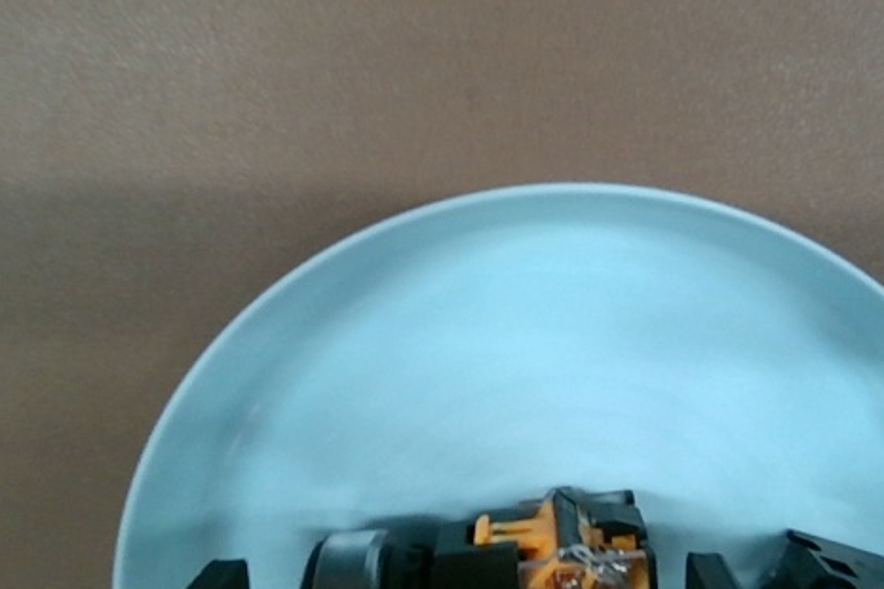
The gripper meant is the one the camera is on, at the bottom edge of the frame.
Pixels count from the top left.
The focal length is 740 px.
What three-part shift, in the hand's frame, reaches the white plate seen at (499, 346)?
To bring the fingertips to the white plate, the gripper must move 6 millimeters to the right, 52 millimeters up and 6 millimeters back.
